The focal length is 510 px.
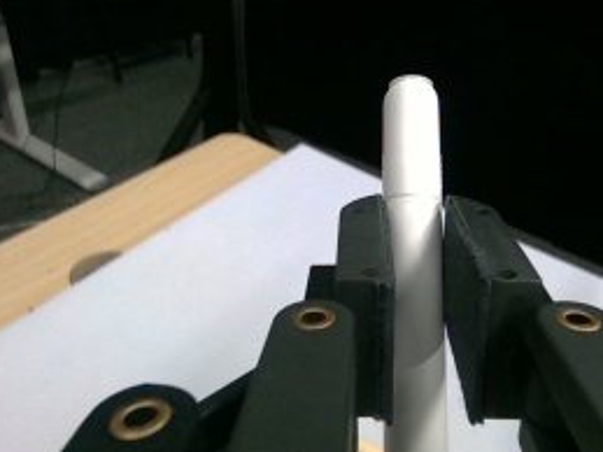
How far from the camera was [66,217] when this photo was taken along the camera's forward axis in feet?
1.537

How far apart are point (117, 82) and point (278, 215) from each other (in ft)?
6.542

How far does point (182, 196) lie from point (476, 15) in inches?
18.59

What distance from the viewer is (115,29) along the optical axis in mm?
2301

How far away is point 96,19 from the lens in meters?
2.228

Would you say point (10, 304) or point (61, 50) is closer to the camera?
point (10, 304)

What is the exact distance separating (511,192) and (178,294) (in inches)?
21.25

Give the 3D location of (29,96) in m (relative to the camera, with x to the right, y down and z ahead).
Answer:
(-1.020, -0.492, 2.045)

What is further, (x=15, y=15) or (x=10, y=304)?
(x=15, y=15)

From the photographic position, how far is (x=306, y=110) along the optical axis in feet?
3.238

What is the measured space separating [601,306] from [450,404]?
0.605 feet

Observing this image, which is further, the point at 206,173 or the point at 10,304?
the point at 206,173

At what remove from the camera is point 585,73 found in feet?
1.966

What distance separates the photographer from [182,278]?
395mm

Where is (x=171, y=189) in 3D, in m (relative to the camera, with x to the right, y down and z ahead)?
(-0.125, -0.036, 0.514)

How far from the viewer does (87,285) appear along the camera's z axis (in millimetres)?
380

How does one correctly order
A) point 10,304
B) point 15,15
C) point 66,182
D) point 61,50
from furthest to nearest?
point 61,50
point 15,15
point 66,182
point 10,304

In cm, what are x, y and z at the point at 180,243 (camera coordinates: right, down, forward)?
(-9.5, 1.4, 42.4)

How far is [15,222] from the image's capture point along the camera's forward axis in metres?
1.490

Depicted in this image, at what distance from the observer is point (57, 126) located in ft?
6.216

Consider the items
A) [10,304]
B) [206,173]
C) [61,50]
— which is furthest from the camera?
[61,50]

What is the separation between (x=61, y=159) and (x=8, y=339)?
1507mm

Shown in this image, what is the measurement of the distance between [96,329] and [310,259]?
0.162 m
